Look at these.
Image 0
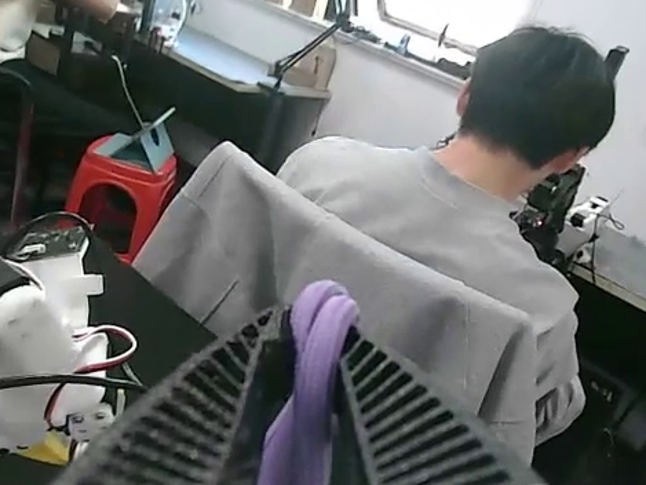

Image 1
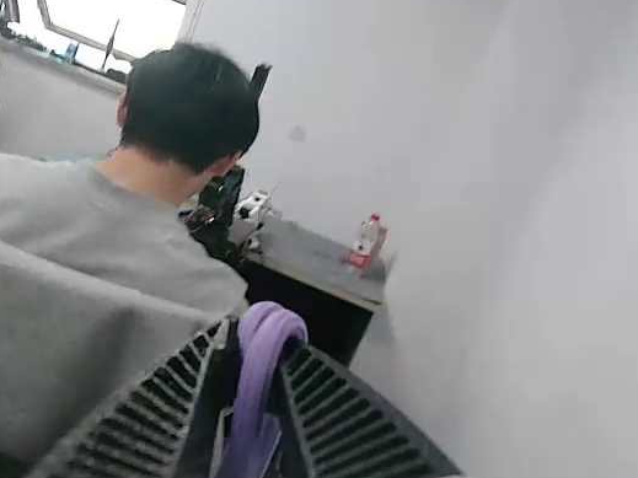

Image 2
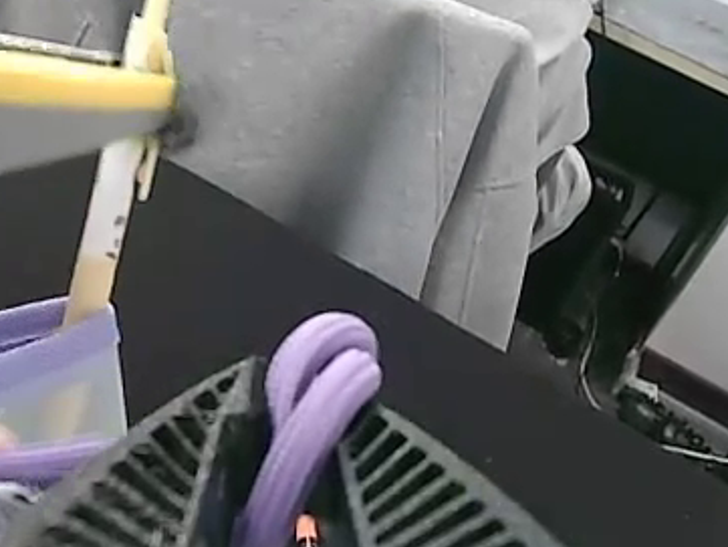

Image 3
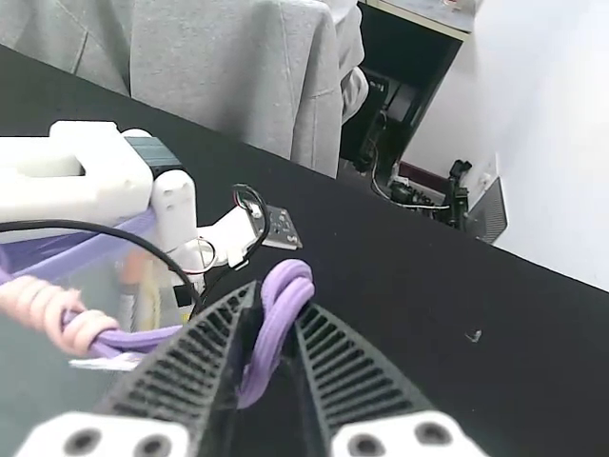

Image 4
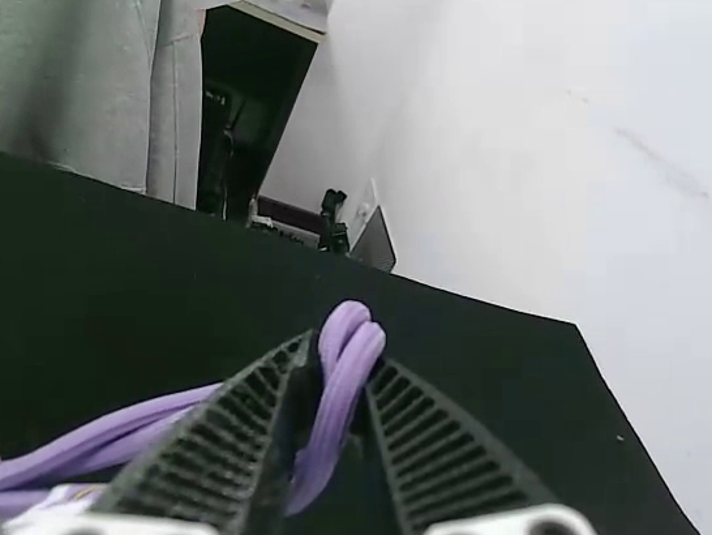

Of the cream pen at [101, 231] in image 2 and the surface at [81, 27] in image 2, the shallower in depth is the cream pen at [101, 231] in image 2.
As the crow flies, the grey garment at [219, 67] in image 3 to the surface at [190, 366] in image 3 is 0.62 m.
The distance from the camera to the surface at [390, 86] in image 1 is 2.01 m.
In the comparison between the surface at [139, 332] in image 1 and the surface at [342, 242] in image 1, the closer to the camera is the surface at [139, 332] in image 1.
